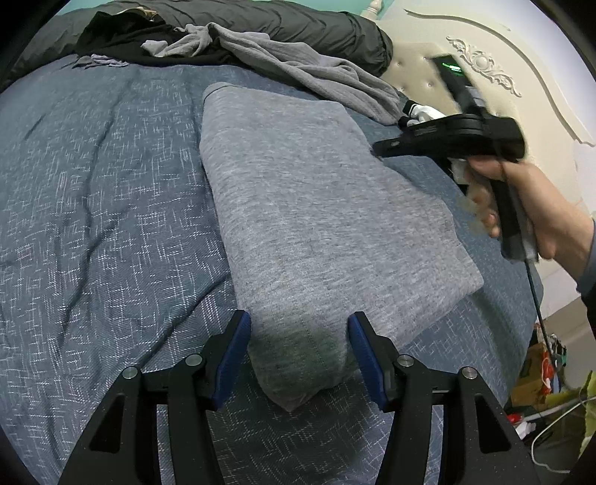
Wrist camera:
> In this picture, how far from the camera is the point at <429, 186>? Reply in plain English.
The distance from the camera to the point at <429, 186> comes out to 35.6 cm.
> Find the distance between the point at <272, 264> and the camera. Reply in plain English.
From the viewpoint of this photo, the point at <272, 264> is 11.8 cm away.
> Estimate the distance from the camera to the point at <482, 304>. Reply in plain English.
The point at <482, 304> appears at a camera distance of 23.7 cm.
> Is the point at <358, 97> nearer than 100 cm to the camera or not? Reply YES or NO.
YES.
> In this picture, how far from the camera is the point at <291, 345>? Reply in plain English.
The distance from the camera to the point at <291, 345> is 10.5 cm.
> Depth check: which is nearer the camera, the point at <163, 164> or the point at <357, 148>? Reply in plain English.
Between the point at <163, 164> and the point at <357, 148>, the one closer to the camera is the point at <163, 164>.
